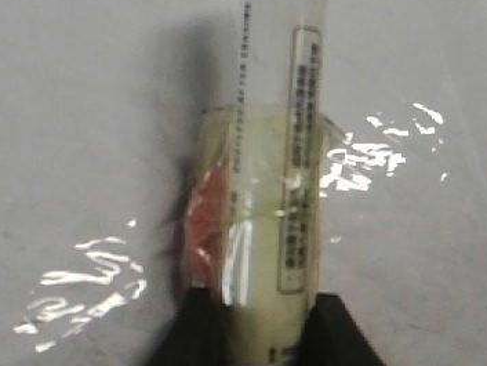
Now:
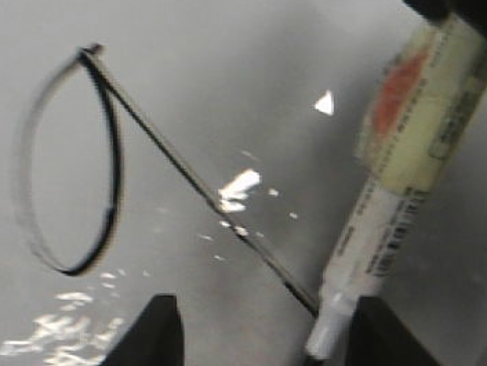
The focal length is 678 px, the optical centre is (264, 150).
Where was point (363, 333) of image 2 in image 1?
on the gripper
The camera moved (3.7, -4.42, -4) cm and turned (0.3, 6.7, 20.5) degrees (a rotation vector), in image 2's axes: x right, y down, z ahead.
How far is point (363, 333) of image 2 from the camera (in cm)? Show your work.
Same point in image 1: it moves with the camera, so can't triangulate
Depth ≈ 11.3 cm
